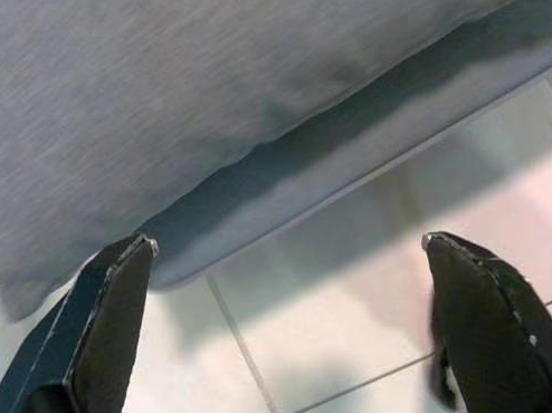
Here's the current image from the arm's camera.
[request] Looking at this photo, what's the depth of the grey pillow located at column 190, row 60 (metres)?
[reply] 0.215 meters
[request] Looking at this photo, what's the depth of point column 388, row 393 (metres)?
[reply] 0.668 meters
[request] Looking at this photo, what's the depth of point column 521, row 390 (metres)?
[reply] 0.076 meters
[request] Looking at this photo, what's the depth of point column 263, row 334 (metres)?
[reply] 0.696 meters
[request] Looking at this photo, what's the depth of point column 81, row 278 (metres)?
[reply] 0.082 meters
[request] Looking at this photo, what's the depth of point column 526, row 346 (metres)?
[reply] 0.074 meters
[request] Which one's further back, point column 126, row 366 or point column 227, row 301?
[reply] point column 227, row 301
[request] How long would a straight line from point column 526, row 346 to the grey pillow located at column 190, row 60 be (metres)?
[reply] 0.186 meters
